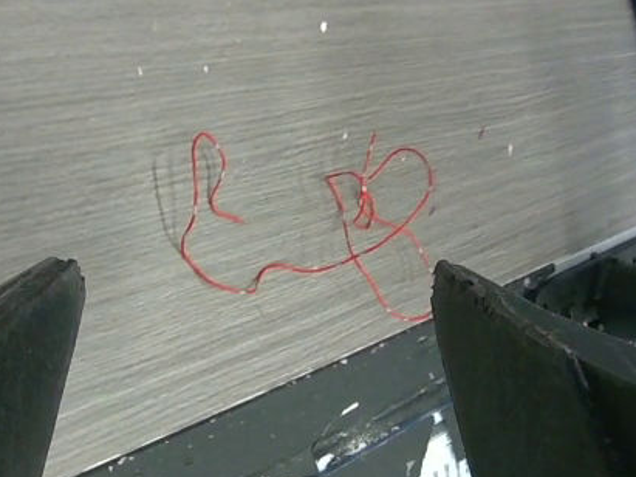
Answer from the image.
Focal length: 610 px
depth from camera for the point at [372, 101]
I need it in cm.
36.0 centimeters

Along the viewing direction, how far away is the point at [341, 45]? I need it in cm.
34.2 centimeters

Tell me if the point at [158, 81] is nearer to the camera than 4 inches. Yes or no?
no

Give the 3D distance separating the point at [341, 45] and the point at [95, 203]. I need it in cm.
16.7 centimeters

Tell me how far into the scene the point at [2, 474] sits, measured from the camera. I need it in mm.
103 millimeters

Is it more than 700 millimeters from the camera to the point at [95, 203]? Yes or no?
no

